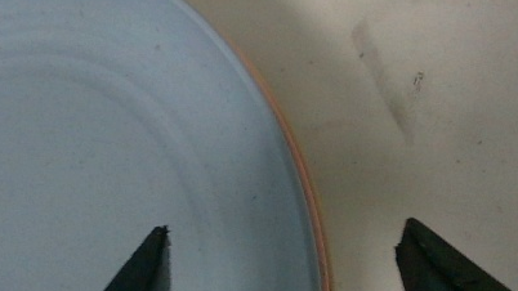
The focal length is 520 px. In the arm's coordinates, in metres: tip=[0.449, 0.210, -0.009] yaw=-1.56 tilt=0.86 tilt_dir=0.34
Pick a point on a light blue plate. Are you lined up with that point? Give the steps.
Light blue plate: at (26, 108)
Spot straight below the gripper: (298, 240)
Gap right in the picture ≈ -0.106 m
Gap up in the picture ≈ 0.049 m
Picture right, in the arm's axes = (cos(yaw), sin(yaw)) = (cos(-1.56), sin(-1.56)) = (0.011, -1.000)
Picture up, in the arm's axes = (-sin(yaw), cos(yaw)) = (1.000, 0.011)
Move = gap right × picture right + gap up × picture up = -0.106 × (0.011, -1.000) + 0.049 × (1.000, 0.011) = (0.048, 0.107) m
Goal = tip + move = (0.449, 0.210) + (0.048, 0.107) = (0.497, 0.317) m
Distance to move = √(0.048² + 0.107²) = 0.117 m
Lined up (within 0.02 m)? 0.117 ≥ 0.02, so no
